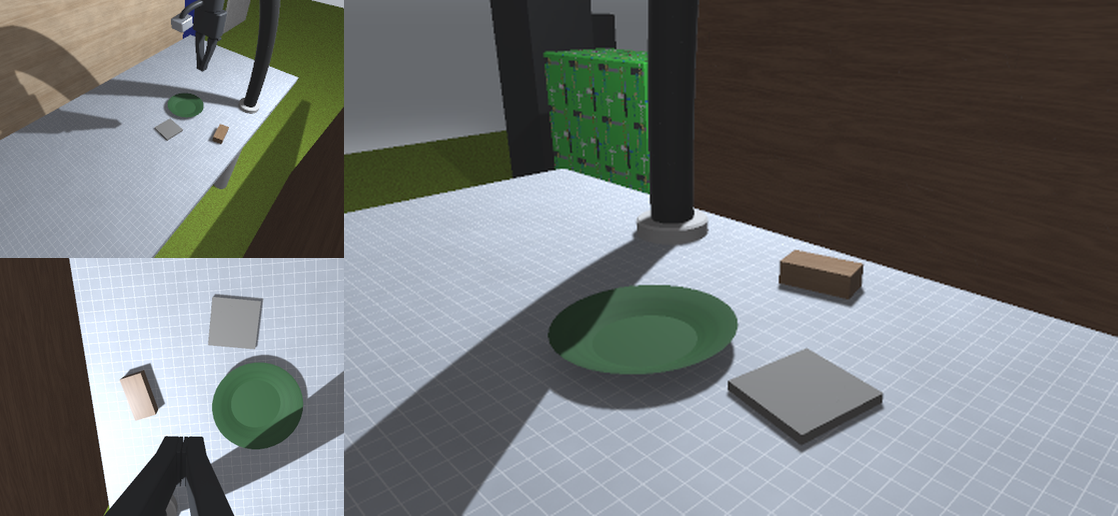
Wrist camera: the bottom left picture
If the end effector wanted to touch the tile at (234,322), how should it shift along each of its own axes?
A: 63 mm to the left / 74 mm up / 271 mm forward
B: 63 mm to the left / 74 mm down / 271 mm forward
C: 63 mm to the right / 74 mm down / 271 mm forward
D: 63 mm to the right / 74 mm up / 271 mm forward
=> D
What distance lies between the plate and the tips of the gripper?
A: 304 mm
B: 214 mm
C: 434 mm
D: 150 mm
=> A
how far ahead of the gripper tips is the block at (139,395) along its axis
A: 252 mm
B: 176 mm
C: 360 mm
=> A
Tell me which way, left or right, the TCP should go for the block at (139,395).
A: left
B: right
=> A
